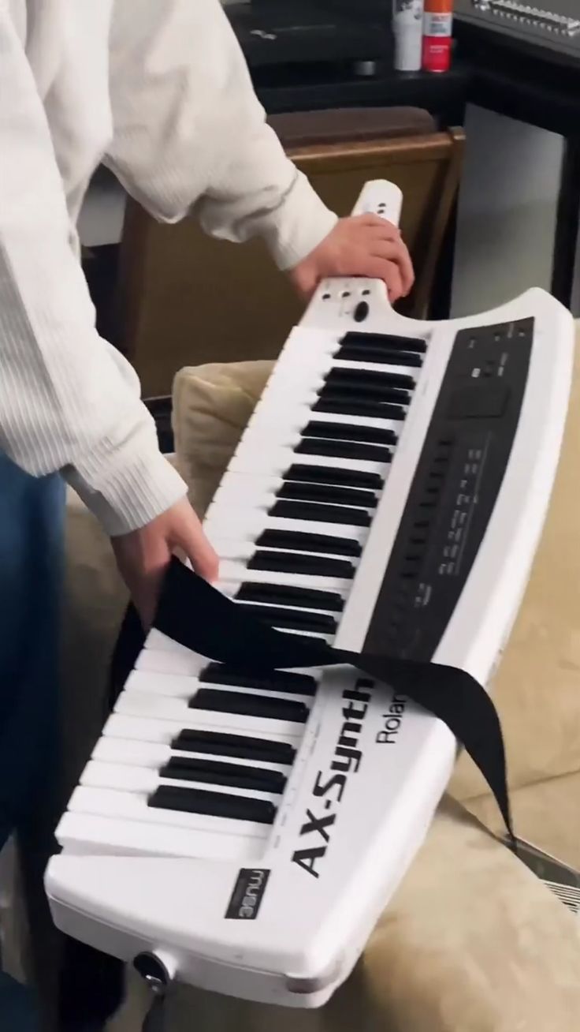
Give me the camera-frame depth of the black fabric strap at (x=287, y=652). Somewhere near 1.4 metres.
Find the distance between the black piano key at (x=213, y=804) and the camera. About 1.3 metres.
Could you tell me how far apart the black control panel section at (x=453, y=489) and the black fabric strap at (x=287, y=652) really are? Close to 0.2 metres.
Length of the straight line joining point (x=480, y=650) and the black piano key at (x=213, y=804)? roughly 0.2 metres
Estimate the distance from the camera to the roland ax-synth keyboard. About 1.5 metres.
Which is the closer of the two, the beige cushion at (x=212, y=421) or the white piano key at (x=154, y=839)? The white piano key, I think.
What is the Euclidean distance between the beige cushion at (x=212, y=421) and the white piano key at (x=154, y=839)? Roughly 0.5 metres.
